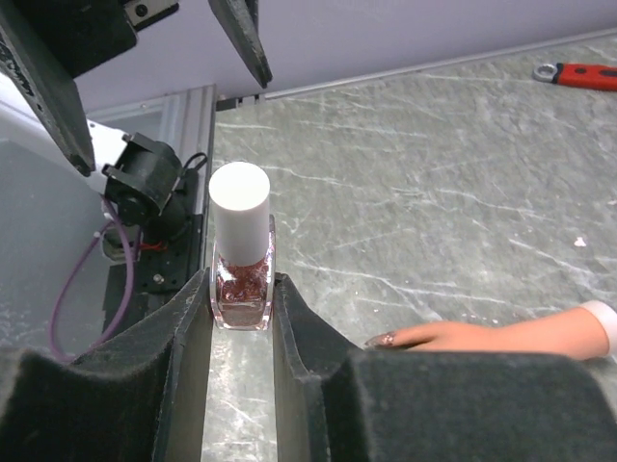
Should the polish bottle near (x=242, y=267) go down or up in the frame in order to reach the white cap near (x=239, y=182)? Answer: Up
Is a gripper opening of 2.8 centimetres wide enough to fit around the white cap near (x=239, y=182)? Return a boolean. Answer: True
